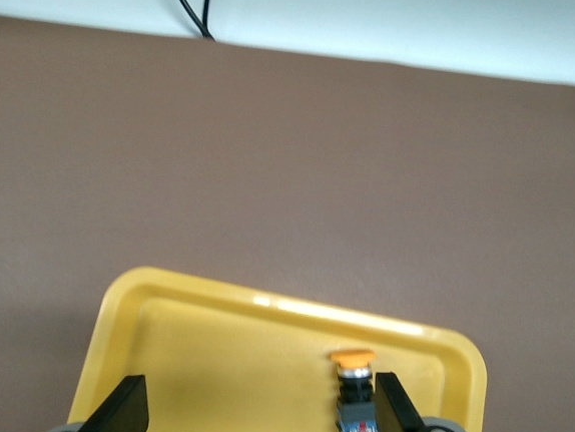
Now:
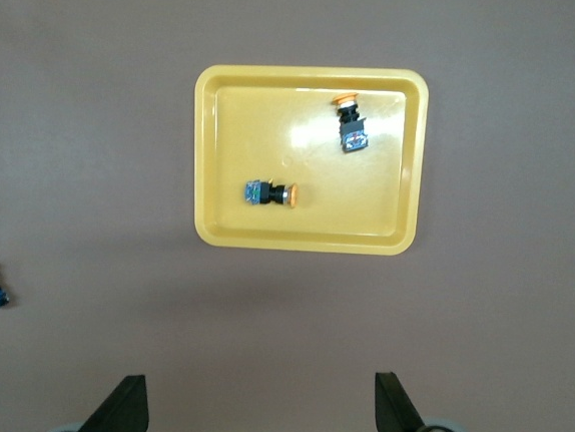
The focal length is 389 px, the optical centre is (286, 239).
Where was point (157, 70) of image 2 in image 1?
[55, 252]
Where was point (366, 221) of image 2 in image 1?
out of view
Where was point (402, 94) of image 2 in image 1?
[439, 363]
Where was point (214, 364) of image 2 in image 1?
out of view
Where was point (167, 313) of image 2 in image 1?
out of view
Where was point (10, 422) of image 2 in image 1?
out of view
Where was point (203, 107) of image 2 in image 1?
[111, 331]
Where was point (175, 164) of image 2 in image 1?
[35, 417]
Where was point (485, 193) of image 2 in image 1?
out of view
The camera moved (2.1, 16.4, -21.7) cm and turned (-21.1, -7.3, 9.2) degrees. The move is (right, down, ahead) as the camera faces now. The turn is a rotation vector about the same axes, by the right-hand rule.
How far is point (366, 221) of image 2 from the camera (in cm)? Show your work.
Match in image 1: out of view, so can't triangulate
Depth by eye: about 60.0 cm
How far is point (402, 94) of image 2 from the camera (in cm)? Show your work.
Match in image 1: (439, 363)
Lens distortion: small
With the camera's turn undone = (439, 363) rotated by (21.1, 7.3, -9.2) degrees = (500, 189)
Parallax in x = 500 - 402 = 98 px
Pixels from centre = 500 - 286 = 214 px
Depth = (focal length * move right - pixels from centre * move ahead) / parallax = (389 * 2.1 - 214 * (-21.7)) / 98 = (816.9 - (-4643.8)) / 98 = 5460.7 / 98 = 55.7 cm
